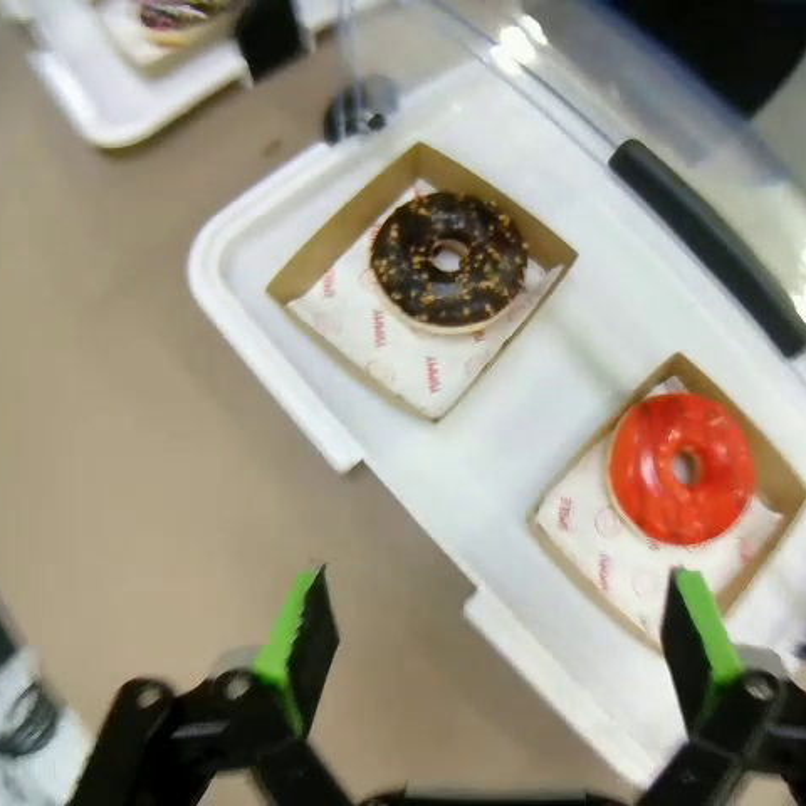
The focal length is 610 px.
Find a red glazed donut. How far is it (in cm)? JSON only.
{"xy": [670, 435], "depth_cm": 33.5}
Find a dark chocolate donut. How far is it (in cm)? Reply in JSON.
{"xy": [472, 294], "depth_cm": 34.1}
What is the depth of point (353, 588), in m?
0.338
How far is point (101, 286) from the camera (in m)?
0.351
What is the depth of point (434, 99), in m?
0.391
